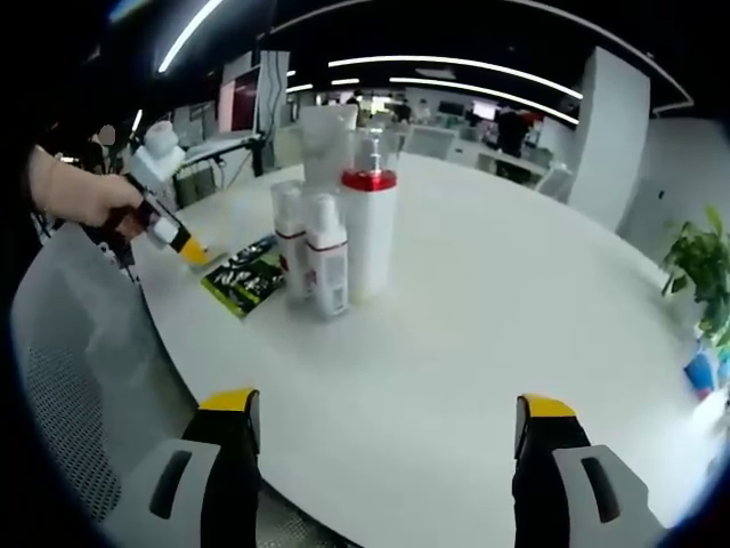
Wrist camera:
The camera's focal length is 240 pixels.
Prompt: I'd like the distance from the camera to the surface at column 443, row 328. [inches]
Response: 9.1

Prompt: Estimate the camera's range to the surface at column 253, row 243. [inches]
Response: 12.7

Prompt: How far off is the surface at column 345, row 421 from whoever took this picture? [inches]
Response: 6.1

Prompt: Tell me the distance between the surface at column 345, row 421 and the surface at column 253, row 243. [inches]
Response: 11.2

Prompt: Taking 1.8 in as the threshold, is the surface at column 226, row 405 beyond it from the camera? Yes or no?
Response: Yes.

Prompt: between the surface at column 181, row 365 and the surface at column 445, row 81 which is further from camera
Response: surface at column 445, row 81

